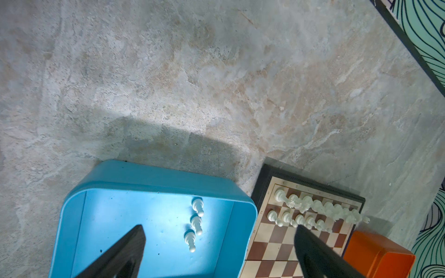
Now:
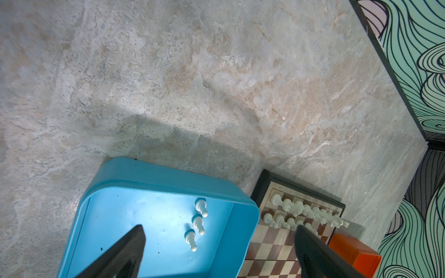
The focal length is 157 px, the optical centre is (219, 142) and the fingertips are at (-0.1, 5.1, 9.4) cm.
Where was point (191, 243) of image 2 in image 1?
[190, 244]
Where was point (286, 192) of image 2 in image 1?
[291, 187]
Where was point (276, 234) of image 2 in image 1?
[284, 232]
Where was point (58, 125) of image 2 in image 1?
[48, 132]
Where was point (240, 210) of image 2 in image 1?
[238, 209]
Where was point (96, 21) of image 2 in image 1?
[74, 29]
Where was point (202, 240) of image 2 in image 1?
[203, 240]
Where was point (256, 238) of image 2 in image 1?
[262, 237]
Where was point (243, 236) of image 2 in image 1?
[242, 236]
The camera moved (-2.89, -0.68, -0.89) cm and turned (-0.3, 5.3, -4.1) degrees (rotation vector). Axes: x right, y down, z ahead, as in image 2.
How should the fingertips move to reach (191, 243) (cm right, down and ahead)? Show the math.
Match in image 1: (190, 244)
Lens distortion: small
With the camera's turn undone = (190, 244) rotated by (0.3, -5.3, 4.1) degrees = (167, 242)
Parallax in x = 167 − 191 = -24 px
Pixels from centre = 167 − 219 = -52 px
Depth = (focal length × move right − pixels from centre × move ahead) / parallax = (157 × (-2.89) − (-52) × (-0.89)) / (-24) = (-453.73 − 46.28) / (-24) = -500.01 / (-24) = 20.8 cm
Right of the camera ≈ -3.6 cm
Down from the camera ≈ 12.5 cm
Offset = (right, down, depth) − fingertips = (-3.6, 12.5, 20.8) − (-0.1, 5.1, 9.4) = (-3.5, 7.4, 11.4) cm
Is that point where the fingertips would close? no
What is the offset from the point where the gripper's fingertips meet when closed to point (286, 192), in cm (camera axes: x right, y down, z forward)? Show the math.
Match in image 1: (291, 187)
Lens distortion: small
With the camera's turn undone = (291, 187) rotated by (0.3, -5.3, 4.1) degrees = (271, 189)
Parallax in x = 271 − 286 = -15 px
Pixels from centre = 271 − 219 = 52 px
Depth = (focal length × move right − pixels from centre × move ahead) / parallax = (157 × (-2.89) − 52 × (-0.89)) / (-15) = (-453.73 − (-46.28)) / (-15) = -407.45 / (-15) = 27.2 cm
Right of the camera ≈ 11.7 cm
Down from the camera ≈ 8.0 cm
Offset = (right, down, depth) − fingertips = (11.7, 8.0, 27.2) − (-0.1, 5.1, 9.4) = (11.8, 2.9, 17.8) cm
Is that point where the fingertips would close? no
